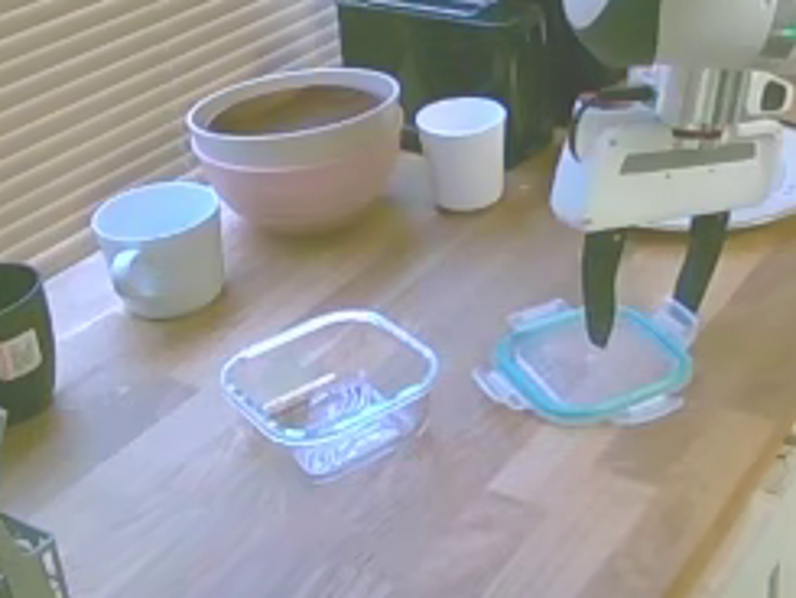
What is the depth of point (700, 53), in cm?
76.5
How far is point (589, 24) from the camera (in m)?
0.751
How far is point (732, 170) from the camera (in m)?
0.946
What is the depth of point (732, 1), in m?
0.749
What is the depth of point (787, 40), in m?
0.771
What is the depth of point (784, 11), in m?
0.761
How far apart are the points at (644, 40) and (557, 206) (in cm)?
16.7
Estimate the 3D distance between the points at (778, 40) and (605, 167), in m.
0.152
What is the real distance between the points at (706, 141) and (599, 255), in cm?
10.9
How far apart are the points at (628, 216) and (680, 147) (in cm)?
6.3
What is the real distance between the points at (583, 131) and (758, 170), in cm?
17.6
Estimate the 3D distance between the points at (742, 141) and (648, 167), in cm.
9.5
